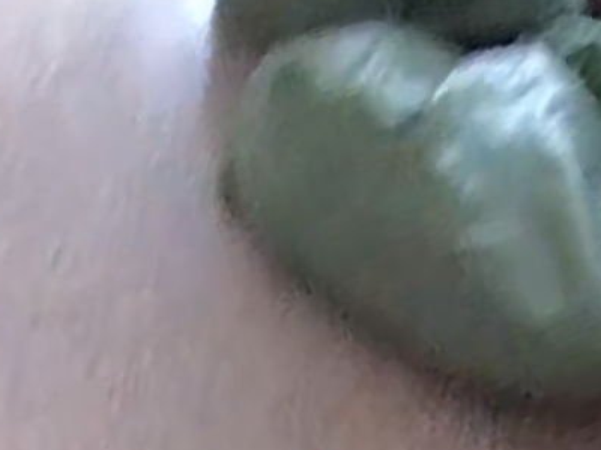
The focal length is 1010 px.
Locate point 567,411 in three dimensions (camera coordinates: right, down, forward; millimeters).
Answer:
(296, 208, 1094)

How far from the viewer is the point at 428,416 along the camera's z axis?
1.121 m

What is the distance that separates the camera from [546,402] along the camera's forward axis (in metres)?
1.096

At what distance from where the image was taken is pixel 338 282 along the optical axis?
1.234 meters

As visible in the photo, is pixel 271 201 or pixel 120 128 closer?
pixel 271 201

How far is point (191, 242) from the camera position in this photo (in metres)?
1.330

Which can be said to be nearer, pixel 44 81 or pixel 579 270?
pixel 579 270

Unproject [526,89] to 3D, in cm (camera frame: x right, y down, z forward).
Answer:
(26.5, -16.0, 117.3)

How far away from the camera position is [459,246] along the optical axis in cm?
111.1

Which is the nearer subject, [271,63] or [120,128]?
[271,63]

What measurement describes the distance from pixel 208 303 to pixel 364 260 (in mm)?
214

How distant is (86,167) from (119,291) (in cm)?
25.9

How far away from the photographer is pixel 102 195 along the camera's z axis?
1.415 metres

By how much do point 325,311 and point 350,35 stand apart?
1.138 ft

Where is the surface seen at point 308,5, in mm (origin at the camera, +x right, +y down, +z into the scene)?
(13, -314, 1463)

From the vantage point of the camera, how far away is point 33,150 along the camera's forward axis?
149.6 cm

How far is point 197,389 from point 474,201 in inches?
15.18

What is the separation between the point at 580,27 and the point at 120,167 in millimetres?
675

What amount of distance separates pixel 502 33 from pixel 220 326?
1.692ft

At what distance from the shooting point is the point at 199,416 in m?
1.152

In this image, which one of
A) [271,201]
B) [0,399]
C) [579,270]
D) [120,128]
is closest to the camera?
[579,270]

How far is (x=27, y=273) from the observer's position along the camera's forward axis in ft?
4.300

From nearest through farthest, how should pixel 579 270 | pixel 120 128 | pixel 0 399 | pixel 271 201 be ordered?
1. pixel 579 270
2. pixel 0 399
3. pixel 271 201
4. pixel 120 128
